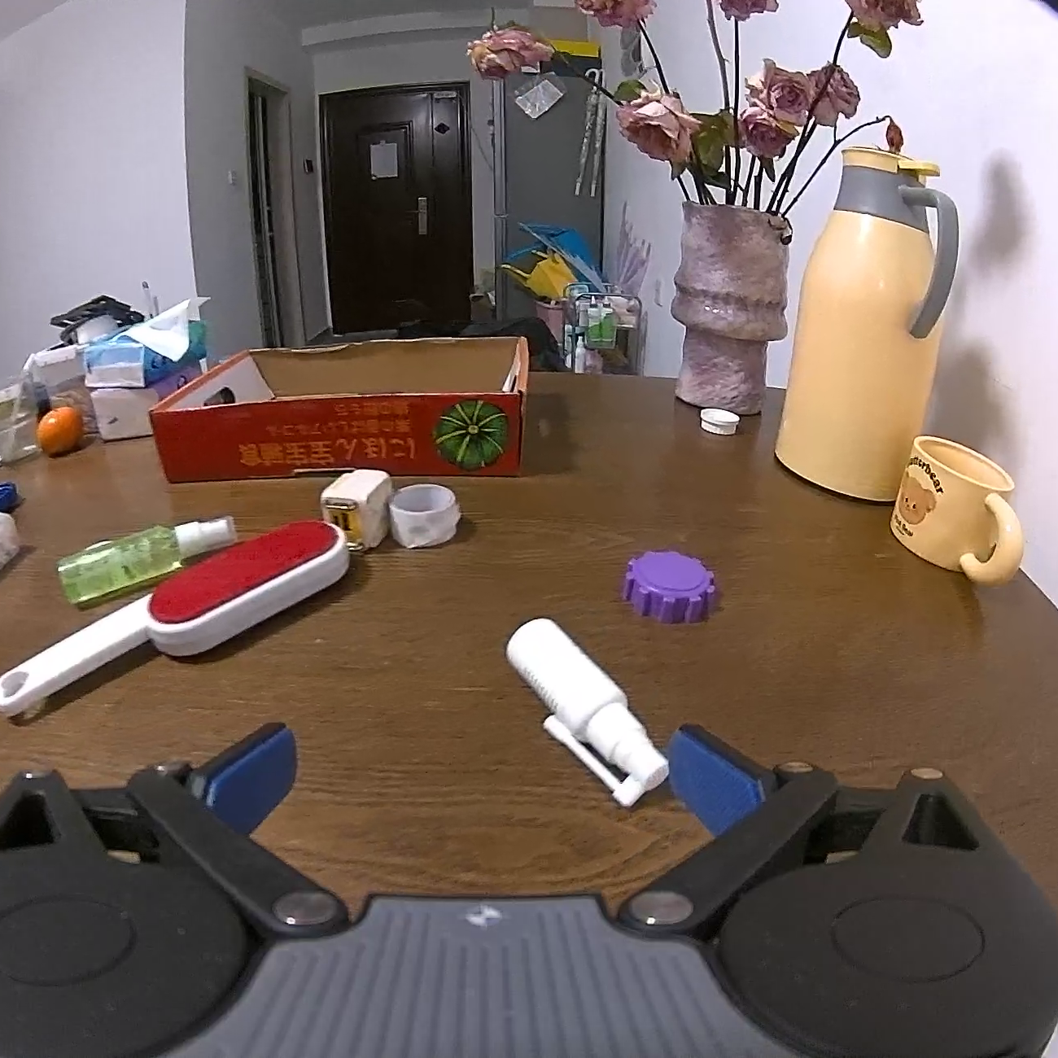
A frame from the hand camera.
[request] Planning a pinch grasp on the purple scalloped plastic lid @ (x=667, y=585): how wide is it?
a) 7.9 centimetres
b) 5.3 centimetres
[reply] b
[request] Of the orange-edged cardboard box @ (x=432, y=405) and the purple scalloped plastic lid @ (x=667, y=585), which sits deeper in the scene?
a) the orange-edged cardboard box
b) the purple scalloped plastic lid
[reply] a
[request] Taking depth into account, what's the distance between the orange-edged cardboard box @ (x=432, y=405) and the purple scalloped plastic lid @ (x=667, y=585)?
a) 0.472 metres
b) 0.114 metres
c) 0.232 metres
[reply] c
